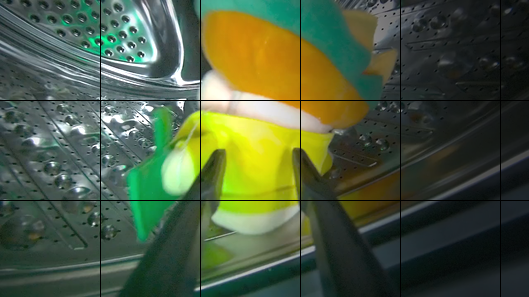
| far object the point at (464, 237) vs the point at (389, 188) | The point at (389, 188). |
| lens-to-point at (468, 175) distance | 98 mm. |
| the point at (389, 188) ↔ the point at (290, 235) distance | 66 mm. |
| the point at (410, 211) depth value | 103 mm. |
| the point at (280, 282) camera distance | 105 mm. |
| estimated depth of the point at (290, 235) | 117 mm. |
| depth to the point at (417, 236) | 99 mm. |
